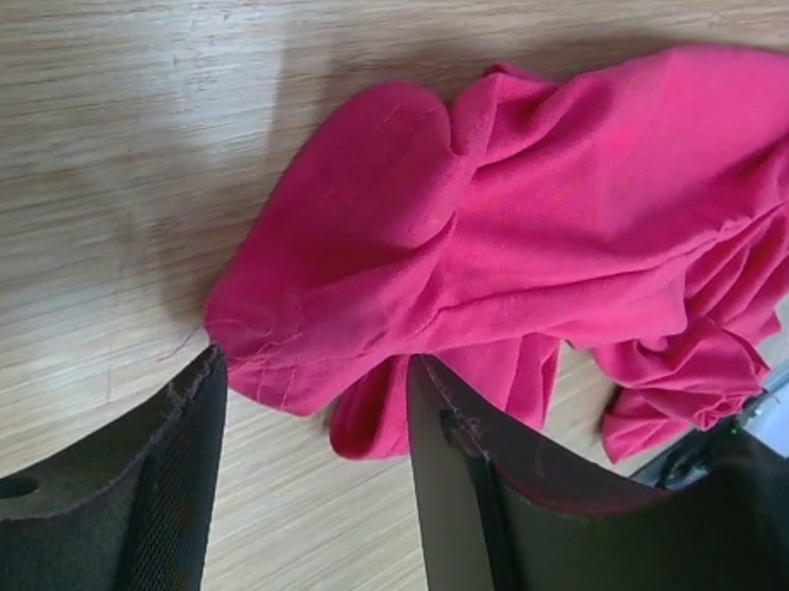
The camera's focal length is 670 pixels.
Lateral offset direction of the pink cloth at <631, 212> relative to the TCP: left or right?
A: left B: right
B: right

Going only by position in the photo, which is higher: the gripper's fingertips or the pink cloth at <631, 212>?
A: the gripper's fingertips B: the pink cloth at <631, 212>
B: the pink cloth at <631, 212>

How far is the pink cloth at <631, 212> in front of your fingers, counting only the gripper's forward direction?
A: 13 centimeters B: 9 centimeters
B: 9 centimeters

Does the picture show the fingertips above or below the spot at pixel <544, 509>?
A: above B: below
A: above

